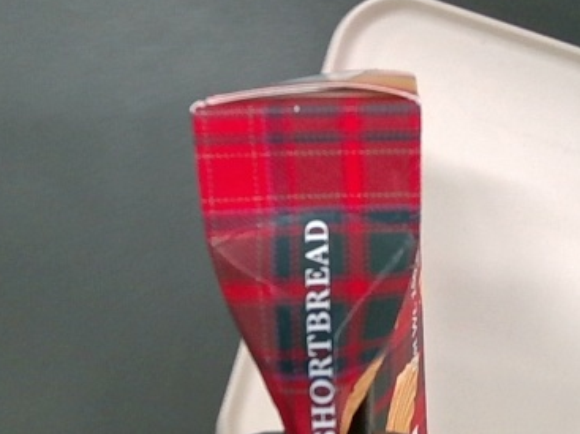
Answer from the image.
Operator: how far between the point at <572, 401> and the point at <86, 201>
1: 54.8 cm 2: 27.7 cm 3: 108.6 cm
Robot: 2: 27.7 cm
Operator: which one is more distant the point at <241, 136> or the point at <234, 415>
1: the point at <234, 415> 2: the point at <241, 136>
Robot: 1: the point at <234, 415>
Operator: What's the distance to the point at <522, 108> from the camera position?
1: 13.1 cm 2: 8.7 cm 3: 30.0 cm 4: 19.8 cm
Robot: 3: 30.0 cm
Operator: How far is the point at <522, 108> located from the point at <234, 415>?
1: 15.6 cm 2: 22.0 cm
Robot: 2: 22.0 cm
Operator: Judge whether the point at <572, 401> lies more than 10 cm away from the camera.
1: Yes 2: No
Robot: 1: Yes
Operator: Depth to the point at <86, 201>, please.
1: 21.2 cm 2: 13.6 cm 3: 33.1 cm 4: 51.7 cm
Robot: 3: 33.1 cm
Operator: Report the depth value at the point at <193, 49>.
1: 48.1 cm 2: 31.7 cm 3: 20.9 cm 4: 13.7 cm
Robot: 2: 31.7 cm
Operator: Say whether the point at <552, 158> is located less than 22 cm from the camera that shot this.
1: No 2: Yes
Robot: 1: No
